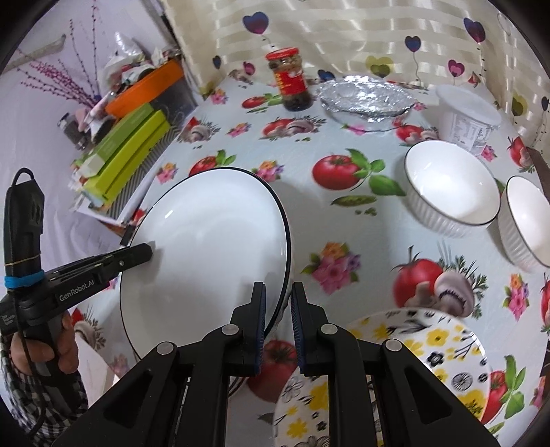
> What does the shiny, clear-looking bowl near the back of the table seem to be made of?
Clear glass or plastic
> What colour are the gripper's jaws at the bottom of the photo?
Black
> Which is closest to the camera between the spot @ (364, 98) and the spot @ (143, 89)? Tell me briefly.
the spot @ (364, 98)
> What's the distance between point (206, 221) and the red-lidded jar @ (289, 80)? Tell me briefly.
Roughly 328 millimeters.
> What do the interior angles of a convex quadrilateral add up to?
They add up to 360 degrees.
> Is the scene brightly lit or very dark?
Brightly lit
